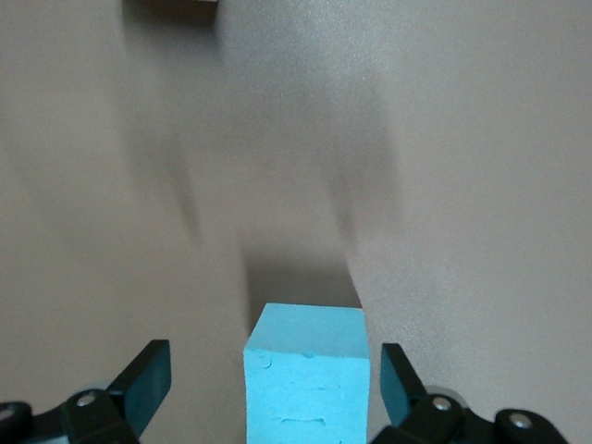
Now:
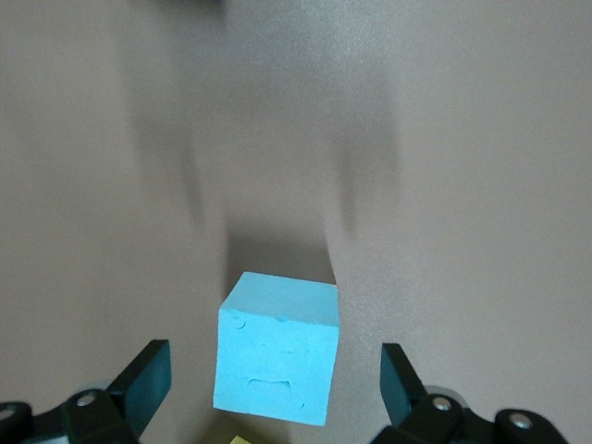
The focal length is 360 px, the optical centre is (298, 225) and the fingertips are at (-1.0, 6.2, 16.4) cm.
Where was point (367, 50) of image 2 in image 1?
[368, 66]
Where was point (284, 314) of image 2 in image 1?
[311, 348]
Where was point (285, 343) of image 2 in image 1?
[315, 379]
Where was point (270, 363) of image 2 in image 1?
[301, 401]
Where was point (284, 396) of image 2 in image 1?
[319, 434]
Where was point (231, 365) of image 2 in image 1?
[262, 406]
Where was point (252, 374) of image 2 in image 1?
[284, 413]
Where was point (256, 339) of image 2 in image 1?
[285, 377]
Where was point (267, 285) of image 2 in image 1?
[291, 316]
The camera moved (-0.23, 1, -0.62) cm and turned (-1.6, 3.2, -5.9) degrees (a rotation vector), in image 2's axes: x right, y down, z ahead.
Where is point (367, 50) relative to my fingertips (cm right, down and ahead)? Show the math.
In image 1: (368, 66)
Lens distortion: small
Corrected for the turn = (368, 66) rotated by (1.6, -3.2, 5.9) degrees = (365, 63)
Shift in y = 63 - 50 = 13 px
Pixels from centre = 63 - 225 = -162 px
Depth = (focal length * move down - pixels from centre * move ahead) / shift = (360 * 1 - (-162) * (-0.62)) / 13 = (360 - 100.44) / 13 = 259.56 / 13 = 20.0 cm
Right of the camera = (x - centre x) * depth / focal length = (367 - 298) * 20.0 / 360 = 3.8 cm
Down from the camera = (y - centre y) * depth / focal length = (50 - 225) * 20.0 / 360 = -9.7 cm
Offset = (right, down, depth) - fingertips = (3.8, -9.7, 20.0) - (-1.0, 6.2, 16.4) = (4.8, -15.9, 3.6) cm
Is that point where the fingertips would close? no
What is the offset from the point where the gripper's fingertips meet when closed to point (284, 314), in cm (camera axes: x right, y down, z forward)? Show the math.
In image 1: (311, 348)
Lens distortion: small
Corrected for the turn = (311, 348) rotated by (1.6, -3.2, 5.9) degrees = (279, 337)
Shift in y = 337 - 314 = 23 px
Pixels from centre = 337 - 225 = 112 px
Depth = (focal length * move down - pixels from centre * move ahead) / shift = (360 * 1 - 112 * (-0.62)) / 23 = (360 - (-69.44)) / 23 = 429.44 / 23 = 18.7 cm
Right of the camera = (x - centre x) * depth / focal length = (284 - 298) * 18.7 / 360 = -0.7 cm
Down from the camera = (y - centre y) * depth / focal length = (314 - 225) * 18.7 / 360 = 4.6 cm
Offset = (right, down, depth) - fingertips = (-0.7, 4.6, 18.7) - (-1.0, 6.2, 16.4) = (0.3, -1.6, 2.3) cm
Is that point where the fingertips would close? no
